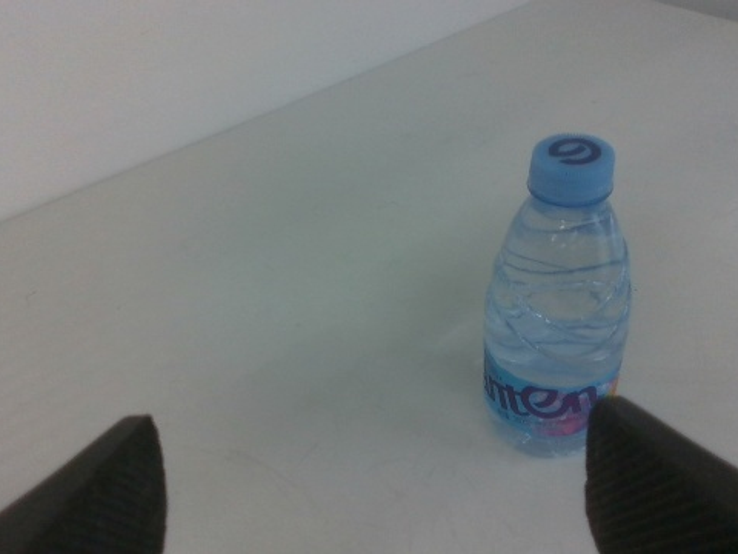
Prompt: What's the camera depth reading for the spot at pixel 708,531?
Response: Maybe 8.3 cm.

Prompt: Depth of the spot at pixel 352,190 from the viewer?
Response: Its depth is about 59.4 cm.

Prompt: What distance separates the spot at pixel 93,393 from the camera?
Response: The spot at pixel 93,393 sits about 44.1 cm away.

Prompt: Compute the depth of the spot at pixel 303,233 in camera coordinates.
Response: Close to 55.4 cm.

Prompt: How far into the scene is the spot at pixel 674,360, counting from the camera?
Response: Maybe 39.7 cm.

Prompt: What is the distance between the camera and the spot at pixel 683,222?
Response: 49.1 cm.

